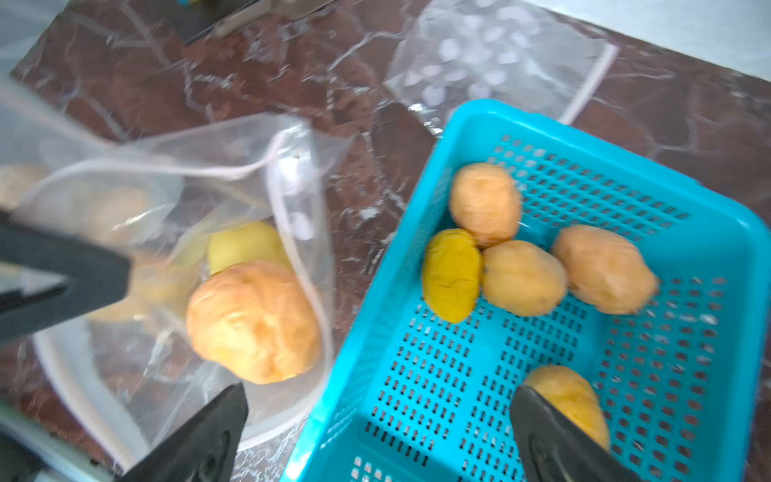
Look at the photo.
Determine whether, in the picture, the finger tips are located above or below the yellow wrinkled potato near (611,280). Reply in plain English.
In the picture, the finger tips are below the yellow wrinkled potato near (611,280).
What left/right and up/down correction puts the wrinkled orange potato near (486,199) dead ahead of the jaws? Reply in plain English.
Go 4.0 inches to the right and 0.3 inches up.
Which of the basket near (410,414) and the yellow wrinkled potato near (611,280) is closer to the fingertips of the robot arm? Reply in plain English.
The basket is closer.
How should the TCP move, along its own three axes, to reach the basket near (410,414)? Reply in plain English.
The fingertips will meet the basket near (410,414) after a gripper-frame move of 1.3 inches to the right, 7.1 inches down and 4.4 inches forward.
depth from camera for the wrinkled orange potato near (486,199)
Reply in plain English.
Somewhere near 10.1 inches.
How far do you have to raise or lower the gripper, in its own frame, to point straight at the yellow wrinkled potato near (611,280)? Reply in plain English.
The TCP, moving up or down in the gripper's frame to center on the yellow wrinkled potato near (611,280), needs to go 2.0 inches down.
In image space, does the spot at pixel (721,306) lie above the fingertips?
Yes.
